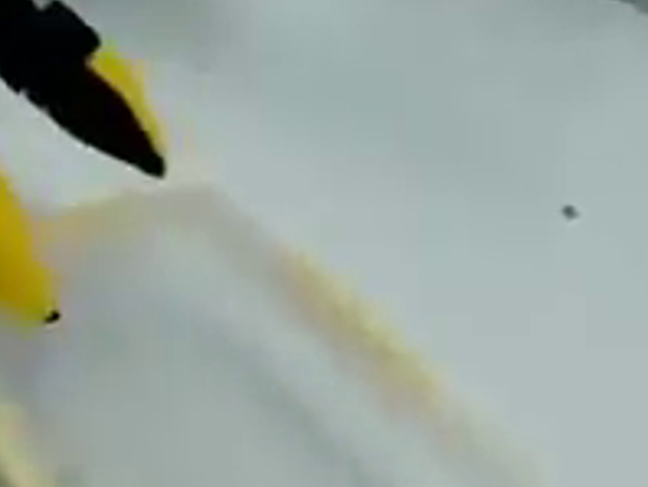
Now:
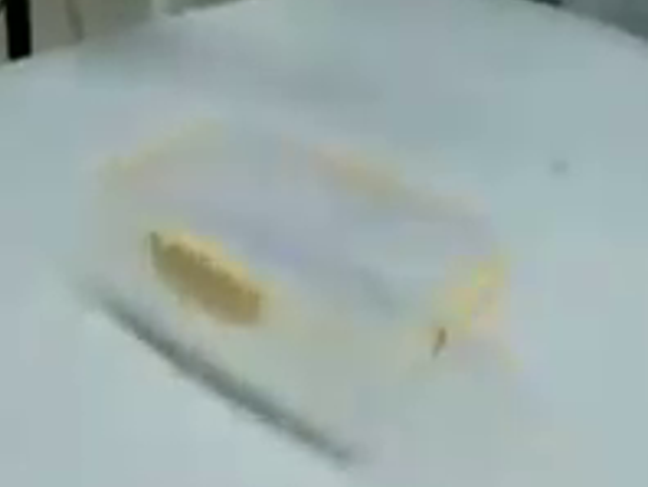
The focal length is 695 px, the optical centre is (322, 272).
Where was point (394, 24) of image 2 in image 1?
out of view
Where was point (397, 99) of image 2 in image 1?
[381, 95]
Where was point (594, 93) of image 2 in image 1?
[638, 112]
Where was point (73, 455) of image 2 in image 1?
out of view
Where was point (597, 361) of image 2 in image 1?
out of view
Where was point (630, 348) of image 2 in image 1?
out of view
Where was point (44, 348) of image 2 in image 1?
out of view
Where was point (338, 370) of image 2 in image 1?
out of view
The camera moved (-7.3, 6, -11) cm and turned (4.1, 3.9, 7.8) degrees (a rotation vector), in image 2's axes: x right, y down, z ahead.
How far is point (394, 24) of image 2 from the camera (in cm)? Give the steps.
Match in image 1: out of view, so can't triangulate
Depth: about 81.7 cm
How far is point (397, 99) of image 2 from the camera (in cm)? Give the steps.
Match in image 1: (381, 95)
Lens distortion: small
With the camera's turn undone = (381, 95) rotated by (-4.1, -3.9, -7.8) degrees = (312, 144)
Shift in x = 312 - 397 = -85 px
Pixels from centre = 312 - 322 = -10 px
Depth = (focal length * move right - pixels from centre * move ahead) / shift = (695 * (-7.3) - (-10) * (-11)) / (-85) = (-5073.5 - 110) / (-85) = -5183.5 / (-85) = 61.0 cm
